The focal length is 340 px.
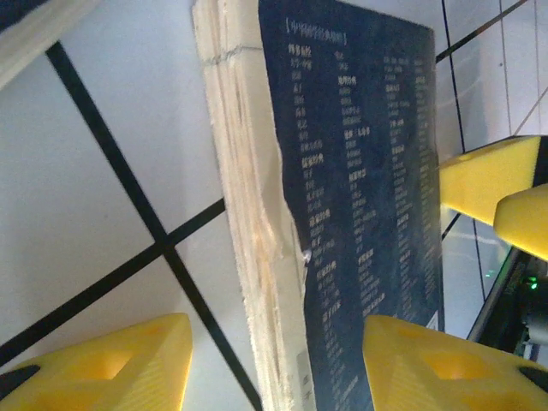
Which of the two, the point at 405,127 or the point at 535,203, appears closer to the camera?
the point at 535,203

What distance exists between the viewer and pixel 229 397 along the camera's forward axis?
0.11 metres

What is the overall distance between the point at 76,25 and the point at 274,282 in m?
0.08

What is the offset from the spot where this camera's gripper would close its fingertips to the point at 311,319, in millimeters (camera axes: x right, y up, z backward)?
(11, -1, -12)

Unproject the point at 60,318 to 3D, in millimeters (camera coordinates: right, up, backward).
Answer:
(-48, -25, -76)

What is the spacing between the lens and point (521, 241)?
0.12 metres

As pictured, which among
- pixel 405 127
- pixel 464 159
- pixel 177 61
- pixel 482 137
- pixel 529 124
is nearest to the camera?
pixel 177 61

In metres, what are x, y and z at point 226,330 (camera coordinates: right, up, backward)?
(-0.014, -0.039, -0.106)

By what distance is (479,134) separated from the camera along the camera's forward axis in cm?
23.8

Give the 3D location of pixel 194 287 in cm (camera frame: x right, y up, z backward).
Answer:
(-2.2, -2.3, -9.8)

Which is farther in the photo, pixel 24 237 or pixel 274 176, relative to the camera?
pixel 274 176

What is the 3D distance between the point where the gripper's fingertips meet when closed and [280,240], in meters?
0.03

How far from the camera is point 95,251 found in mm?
79

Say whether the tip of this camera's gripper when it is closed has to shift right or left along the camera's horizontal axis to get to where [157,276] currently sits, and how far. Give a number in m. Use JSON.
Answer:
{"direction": "left", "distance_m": 0.032}

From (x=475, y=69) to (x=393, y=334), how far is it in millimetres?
221

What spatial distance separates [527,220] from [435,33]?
121 mm

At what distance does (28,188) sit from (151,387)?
4.8 centimetres

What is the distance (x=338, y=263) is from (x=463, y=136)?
0.16 m

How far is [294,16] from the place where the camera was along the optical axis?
0.309ft

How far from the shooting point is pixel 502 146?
186mm

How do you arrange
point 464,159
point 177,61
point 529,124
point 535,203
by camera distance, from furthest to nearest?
point 529,124 → point 464,159 → point 535,203 → point 177,61

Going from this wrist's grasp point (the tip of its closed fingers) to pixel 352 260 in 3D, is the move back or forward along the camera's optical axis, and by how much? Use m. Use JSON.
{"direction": "forward", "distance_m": 0.025}

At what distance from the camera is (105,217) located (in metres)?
0.08

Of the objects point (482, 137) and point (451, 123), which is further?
point (482, 137)

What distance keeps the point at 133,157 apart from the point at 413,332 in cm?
8.0

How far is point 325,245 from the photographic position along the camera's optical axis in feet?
0.35

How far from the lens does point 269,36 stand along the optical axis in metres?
0.09
